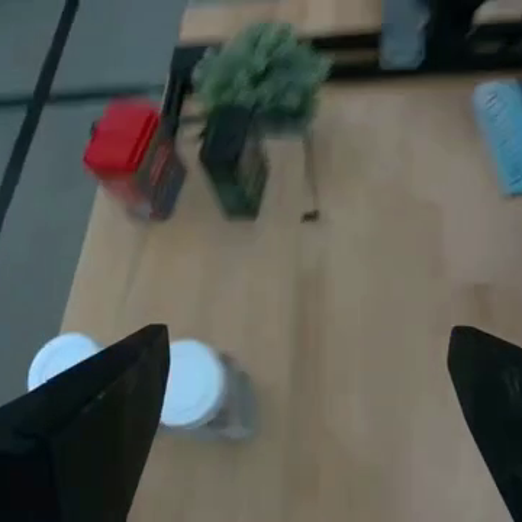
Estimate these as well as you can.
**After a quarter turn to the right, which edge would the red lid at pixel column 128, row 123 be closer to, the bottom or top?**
top

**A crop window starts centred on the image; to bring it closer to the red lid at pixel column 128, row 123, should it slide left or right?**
left

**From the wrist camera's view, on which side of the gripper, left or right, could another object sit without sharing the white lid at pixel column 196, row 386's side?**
right

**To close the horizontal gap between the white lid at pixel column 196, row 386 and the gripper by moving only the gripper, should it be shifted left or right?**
left

